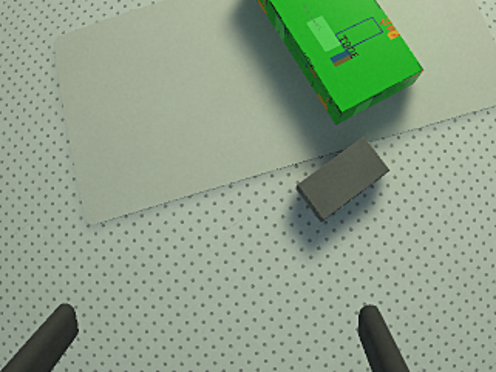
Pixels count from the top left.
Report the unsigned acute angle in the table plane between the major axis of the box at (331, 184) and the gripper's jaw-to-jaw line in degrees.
36°.

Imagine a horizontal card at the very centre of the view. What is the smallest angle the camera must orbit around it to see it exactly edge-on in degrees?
80°.

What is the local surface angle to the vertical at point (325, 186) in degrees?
90°.

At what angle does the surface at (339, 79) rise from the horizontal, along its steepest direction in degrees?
0°.

